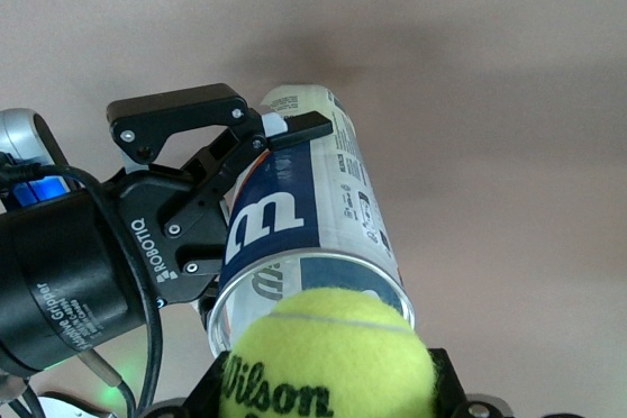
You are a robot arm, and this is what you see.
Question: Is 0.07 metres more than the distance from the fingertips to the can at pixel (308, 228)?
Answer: yep

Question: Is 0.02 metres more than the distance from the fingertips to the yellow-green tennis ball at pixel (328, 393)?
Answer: nope

